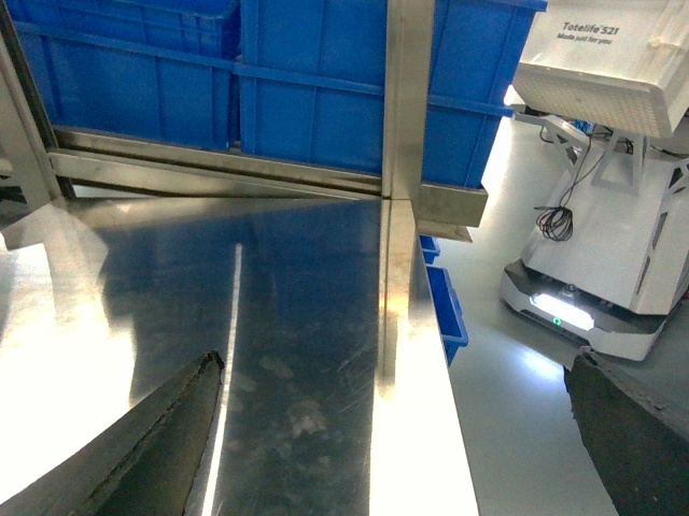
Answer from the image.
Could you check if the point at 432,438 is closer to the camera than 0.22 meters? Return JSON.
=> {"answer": false}
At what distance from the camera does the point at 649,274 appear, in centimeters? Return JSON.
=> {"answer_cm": 139.9}
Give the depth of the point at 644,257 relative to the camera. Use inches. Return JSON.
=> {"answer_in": 54.0}
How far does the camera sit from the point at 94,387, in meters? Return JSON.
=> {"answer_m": 0.371}
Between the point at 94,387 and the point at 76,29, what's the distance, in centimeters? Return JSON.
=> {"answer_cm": 69.2}
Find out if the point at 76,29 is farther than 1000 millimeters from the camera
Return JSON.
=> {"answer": false}
